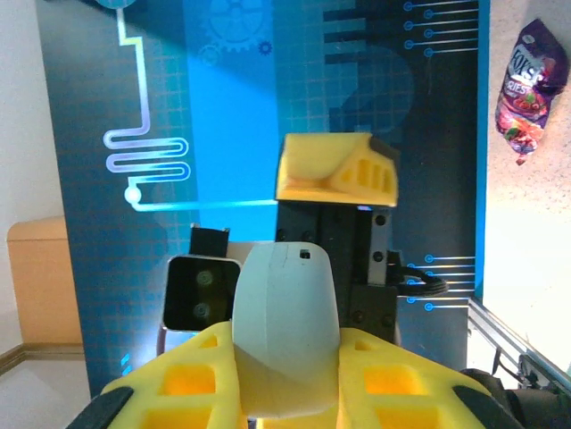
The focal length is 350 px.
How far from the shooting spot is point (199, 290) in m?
0.193

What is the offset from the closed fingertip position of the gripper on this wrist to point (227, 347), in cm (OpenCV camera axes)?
(-1.5, -0.5, -1.4)

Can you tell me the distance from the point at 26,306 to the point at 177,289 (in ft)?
7.217

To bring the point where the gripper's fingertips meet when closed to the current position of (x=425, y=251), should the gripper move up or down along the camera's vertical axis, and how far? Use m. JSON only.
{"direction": "down", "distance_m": 0.038}

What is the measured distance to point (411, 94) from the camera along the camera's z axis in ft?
2.364

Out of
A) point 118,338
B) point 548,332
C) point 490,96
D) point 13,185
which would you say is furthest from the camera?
point 13,185

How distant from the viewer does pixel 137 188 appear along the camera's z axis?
0.803m

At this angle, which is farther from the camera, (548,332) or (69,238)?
(69,238)

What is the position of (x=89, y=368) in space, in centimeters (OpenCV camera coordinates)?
(-50.4, 38.4, 88.4)

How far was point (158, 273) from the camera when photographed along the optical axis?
0.829m

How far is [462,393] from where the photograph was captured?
0.059m

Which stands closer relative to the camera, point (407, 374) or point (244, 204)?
point (407, 374)

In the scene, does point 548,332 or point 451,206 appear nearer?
point 548,332

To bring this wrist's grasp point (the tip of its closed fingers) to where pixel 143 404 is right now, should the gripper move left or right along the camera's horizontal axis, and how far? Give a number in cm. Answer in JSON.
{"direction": "left", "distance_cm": 2.6}

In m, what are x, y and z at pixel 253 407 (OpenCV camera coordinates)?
(-0.008, 0.044, 0.080)

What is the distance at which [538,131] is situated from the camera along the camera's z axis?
1.538ft

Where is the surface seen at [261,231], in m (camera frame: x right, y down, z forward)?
(-0.056, 0.029, 0.790)

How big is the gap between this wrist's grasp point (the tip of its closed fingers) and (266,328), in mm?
16

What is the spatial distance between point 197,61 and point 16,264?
175.8 cm

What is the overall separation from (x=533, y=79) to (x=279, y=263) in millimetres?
507

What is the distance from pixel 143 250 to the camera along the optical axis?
0.824m

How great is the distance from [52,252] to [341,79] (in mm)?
1793

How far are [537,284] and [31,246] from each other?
216.1cm

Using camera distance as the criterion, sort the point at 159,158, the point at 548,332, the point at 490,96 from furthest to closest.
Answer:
the point at 159,158, the point at 490,96, the point at 548,332

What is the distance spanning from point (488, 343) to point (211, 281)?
68.3 cm

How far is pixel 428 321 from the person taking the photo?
2.553 ft

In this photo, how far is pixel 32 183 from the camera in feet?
6.315
